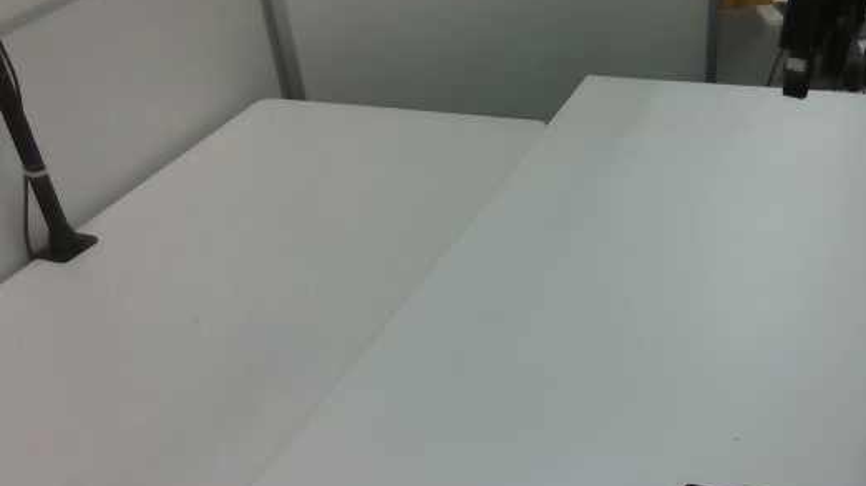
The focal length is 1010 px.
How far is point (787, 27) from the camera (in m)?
0.873
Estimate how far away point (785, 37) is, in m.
0.876
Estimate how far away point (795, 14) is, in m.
0.865
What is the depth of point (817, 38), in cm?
88.5
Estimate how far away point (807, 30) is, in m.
0.864
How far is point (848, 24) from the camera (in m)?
0.947
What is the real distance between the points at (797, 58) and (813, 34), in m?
0.028
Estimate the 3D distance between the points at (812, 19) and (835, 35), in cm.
12.3
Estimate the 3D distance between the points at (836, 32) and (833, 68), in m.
0.034
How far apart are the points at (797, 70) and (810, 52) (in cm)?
2.0
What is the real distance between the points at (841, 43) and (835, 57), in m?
0.014
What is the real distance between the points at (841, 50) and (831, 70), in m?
0.021
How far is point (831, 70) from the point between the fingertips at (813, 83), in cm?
4.3
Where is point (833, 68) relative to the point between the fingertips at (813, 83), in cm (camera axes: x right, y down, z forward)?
2.7, -2.2, 2.7
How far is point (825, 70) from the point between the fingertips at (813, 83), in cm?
4.4
